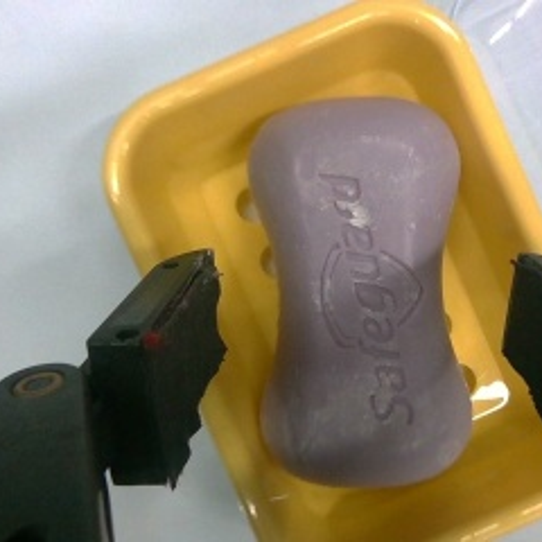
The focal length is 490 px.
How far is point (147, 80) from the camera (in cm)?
14.6
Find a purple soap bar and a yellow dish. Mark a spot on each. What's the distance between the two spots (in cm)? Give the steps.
Purple soap bar: at (353, 161), depth ~ 10.7 cm
Yellow dish: at (382, 48), depth ~ 11.9 cm
Gap in the image plane ~ 3.1 cm
Depth gap = 11.9 - 10.7 = 1.2 cm
Total distance = sqrt(gap in the image plane**2 + depth gap**2) = sqrt(3.1**2 + 1.2**2) = 3.3 cm
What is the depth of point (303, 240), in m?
0.108
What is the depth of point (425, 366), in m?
0.108
